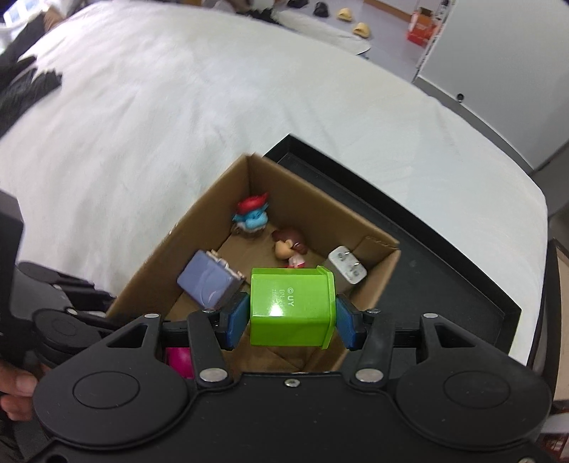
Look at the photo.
> Is the point at (325,219) in excess of 17 centimeters from the lens? Return a boolean.
True
> Is the point at (210,242) in excess of 60 centimeters from the lens? Return a boolean.
False
> Is the point at (102,142) in excess of 50 centimeters from the lens? Return a boolean.
False
> Is the point at (172,212) in excess of 73 centimeters from the lens? Return a boolean.
False
